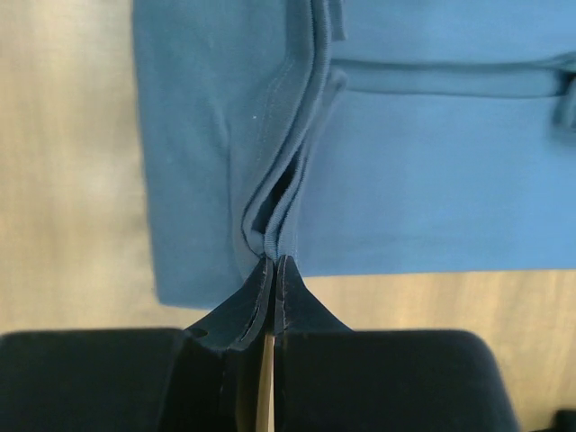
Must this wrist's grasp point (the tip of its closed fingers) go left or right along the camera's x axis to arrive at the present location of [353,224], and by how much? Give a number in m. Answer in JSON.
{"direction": "right", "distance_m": 0.046}

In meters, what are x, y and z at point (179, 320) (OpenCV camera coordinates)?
(-0.070, 0.065, 0.225)

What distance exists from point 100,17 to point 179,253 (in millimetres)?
131

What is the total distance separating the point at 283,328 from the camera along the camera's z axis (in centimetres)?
7.7

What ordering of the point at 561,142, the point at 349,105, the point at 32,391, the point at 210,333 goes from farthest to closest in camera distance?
the point at 561,142, the point at 349,105, the point at 210,333, the point at 32,391

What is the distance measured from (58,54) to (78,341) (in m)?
0.200

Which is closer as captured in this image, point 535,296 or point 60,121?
point 60,121

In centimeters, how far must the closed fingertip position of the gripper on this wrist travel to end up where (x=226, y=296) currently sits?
8.6

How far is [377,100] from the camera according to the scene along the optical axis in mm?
209

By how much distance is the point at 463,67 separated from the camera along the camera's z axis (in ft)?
0.698

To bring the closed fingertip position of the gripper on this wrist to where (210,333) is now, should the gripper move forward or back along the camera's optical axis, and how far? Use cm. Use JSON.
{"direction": "back", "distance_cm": 7.6}

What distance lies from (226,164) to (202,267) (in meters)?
0.065

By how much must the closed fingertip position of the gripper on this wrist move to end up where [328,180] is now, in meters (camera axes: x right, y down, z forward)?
(0.028, -0.042, 0.067)

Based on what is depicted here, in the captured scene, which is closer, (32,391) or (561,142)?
(32,391)

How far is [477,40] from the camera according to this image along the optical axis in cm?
20.7

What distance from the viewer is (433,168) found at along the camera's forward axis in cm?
22.8

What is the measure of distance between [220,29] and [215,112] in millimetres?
42

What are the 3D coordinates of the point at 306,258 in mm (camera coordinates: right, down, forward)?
(11, 26, 229)

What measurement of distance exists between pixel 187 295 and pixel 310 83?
143mm

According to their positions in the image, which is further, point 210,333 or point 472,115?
point 472,115

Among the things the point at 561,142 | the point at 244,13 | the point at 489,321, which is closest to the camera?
the point at 244,13

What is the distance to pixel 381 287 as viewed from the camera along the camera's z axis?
24.7 cm

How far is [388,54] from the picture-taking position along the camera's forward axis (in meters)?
0.201

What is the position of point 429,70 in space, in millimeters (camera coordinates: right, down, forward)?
(83, -88, 210)

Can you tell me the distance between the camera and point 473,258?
254 millimetres

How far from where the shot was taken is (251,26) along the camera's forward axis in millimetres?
183

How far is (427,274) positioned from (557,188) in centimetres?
11.1
